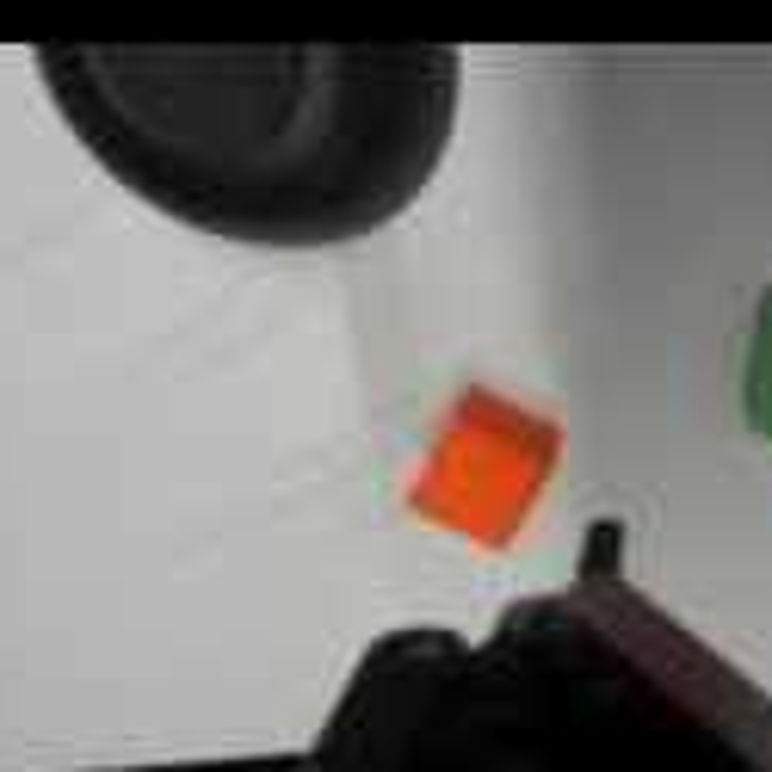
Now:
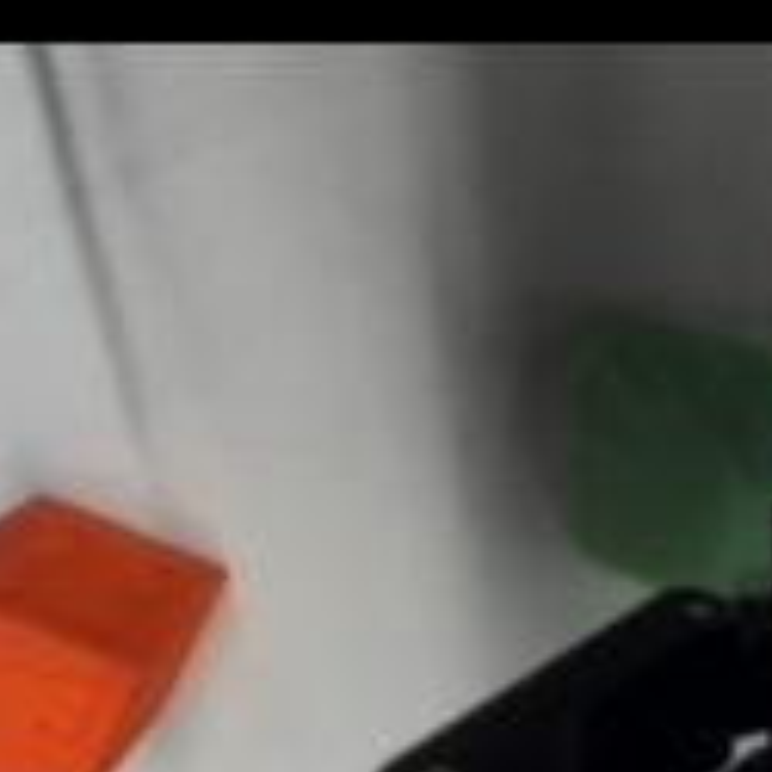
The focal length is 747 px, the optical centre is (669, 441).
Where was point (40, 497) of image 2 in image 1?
[472, 385]
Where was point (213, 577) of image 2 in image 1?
[556, 434]
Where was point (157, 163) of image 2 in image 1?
[552, 211]
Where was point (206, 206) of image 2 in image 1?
[574, 234]
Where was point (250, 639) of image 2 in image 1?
[567, 470]
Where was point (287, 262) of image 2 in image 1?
[611, 264]
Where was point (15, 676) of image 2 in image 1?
[495, 468]
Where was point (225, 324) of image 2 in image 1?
[575, 296]
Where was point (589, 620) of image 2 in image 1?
[751, 473]
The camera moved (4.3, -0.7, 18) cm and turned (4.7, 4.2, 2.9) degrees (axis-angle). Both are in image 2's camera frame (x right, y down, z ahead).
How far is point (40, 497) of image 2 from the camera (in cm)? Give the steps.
In image 1: (472, 385)
Lens distortion: small
Corrected for the turn = (472, 385) rotated by (-4.7, -4.2, -2.9) degrees = (412, 457)
Parallax in x = 412 − 40 = 372 px
Pixels from centre = 412 − 669 = -257 px
Depth = (focal length × move right − pixels from centre × move ahead) ÷ parallax = (747 × 4.3 − (-257) × 18) ÷ 372 = (3212.1 − (-4626)) ÷ 372 = 7838.1 ÷ 372 = 21.1 cm
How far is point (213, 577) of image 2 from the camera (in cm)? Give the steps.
In image 1: (556, 434)
Lens distortion: small
Corrected for the turn = (556, 434) rotated by (-4.7, -4.2, -2.9) degrees = (500, 503)
Parallax in x = 500 − 213 = 287 px
Pixels from centre = 500 − 669 = -169 px
Depth = (focal length × move right − pixels from centre × move ahead) ÷ parallax = (747 × 4.3 − (-169) × 18) ÷ 287 = (3212.1 − (-3042)) ÷ 287 = 6254.1 ÷ 287 = 21.8 cm
